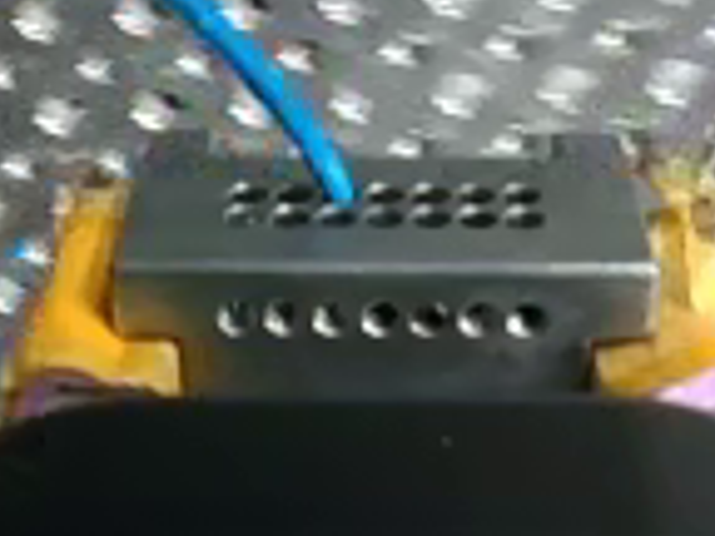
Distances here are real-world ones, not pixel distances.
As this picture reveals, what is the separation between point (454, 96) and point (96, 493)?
0.676ft

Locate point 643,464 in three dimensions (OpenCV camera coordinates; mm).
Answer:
(16, 11, 85)

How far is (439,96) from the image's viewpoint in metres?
0.282

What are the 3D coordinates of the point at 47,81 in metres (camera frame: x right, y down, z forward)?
(-0.061, -0.037, 0.292)

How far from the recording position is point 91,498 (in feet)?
0.272

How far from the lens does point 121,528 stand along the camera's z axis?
8.1 centimetres

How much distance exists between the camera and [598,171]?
5.09 inches

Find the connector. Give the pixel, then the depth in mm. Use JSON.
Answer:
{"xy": [389, 265], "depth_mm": 120}

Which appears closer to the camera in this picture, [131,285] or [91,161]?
[131,285]

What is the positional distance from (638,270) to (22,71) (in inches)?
7.84

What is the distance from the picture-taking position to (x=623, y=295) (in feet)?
0.394

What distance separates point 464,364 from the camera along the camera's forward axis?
0.404 ft

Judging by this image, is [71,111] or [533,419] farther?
[71,111]

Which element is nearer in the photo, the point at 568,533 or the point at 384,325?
the point at 568,533

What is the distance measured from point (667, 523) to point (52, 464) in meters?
0.034

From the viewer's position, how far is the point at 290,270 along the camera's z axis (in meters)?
0.120

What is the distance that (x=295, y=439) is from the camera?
0.284 feet
